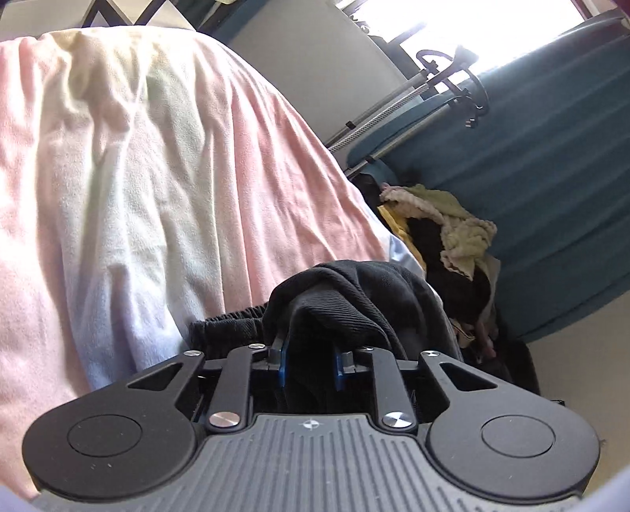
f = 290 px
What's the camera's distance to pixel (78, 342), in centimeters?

12.1 cm

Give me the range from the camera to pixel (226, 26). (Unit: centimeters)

116.0 cm

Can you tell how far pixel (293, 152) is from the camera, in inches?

13.5 in

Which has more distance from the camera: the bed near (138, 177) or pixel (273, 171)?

pixel (273, 171)

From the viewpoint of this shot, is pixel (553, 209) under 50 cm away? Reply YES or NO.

NO

